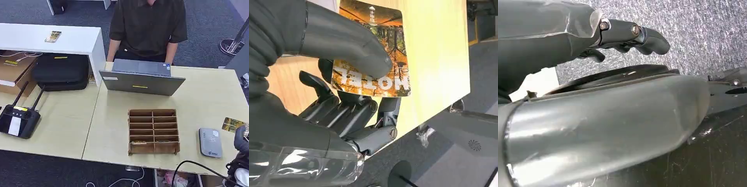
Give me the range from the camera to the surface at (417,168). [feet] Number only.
5.3
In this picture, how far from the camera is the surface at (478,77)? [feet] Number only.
7.5
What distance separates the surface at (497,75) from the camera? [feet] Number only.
9.0
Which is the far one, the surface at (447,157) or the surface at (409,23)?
surface at (447,157)
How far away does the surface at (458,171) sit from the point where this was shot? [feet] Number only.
7.2
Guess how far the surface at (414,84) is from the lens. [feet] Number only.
1.2
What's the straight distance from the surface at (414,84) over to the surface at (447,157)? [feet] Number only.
6.5
